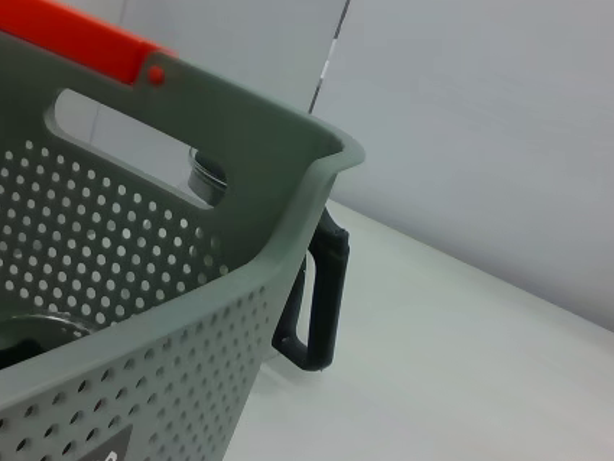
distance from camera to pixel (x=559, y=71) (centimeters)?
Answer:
The camera sees pixel (x=559, y=71) at a depth of 89.6 cm.
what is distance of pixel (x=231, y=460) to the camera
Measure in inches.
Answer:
The distance between the lens and pixel (x=231, y=460) is 18.5 in.
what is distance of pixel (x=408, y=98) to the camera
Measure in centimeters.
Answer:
Looking through the camera, pixel (x=408, y=98) is about 95.2 cm away.
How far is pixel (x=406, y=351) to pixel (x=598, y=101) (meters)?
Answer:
Between pixel (x=406, y=351) and pixel (x=598, y=101), the distance is 0.367 m.
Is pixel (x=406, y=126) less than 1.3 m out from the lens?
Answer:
yes
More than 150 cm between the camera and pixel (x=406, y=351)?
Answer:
no
